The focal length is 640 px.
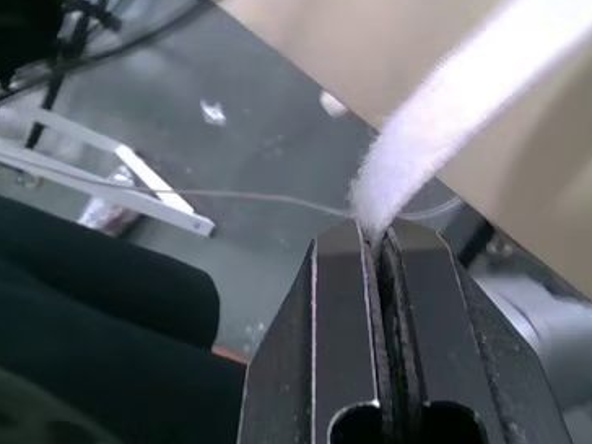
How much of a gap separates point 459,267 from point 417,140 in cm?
1.9

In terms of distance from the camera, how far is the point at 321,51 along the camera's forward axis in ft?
0.85

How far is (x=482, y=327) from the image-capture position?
6.9 centimetres

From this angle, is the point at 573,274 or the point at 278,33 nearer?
the point at 573,274

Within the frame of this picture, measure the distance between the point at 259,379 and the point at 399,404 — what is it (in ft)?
0.05

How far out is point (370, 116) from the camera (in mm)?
228

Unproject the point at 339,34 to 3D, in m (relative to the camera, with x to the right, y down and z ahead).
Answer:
(0.017, -0.076, 0.254)

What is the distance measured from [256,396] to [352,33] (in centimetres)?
20.7

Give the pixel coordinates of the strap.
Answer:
(495, 74)

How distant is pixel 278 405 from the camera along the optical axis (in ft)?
0.21

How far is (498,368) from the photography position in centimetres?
6.4

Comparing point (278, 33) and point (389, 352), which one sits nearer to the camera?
point (389, 352)

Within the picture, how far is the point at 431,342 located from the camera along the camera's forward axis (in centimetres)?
6.7

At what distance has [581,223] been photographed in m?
0.16

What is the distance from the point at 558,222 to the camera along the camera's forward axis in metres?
0.17

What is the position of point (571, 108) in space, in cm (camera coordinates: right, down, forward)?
(7.7, -3.2, 17.2)
